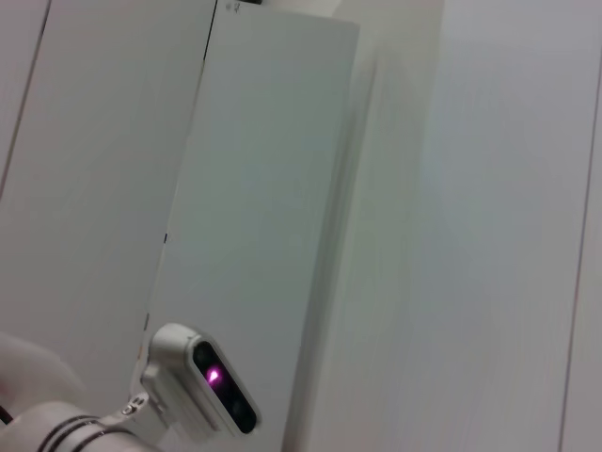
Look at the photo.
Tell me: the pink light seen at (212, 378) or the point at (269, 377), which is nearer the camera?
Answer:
The pink light seen at (212, 378).
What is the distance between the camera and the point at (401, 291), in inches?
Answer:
36.7 inches.
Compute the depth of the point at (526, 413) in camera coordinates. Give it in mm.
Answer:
615 millimetres.
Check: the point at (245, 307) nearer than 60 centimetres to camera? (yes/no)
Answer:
No.
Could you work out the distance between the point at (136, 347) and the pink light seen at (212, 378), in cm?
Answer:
101.2 centimetres.
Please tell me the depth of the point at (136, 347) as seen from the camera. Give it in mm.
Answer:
1301 millimetres.
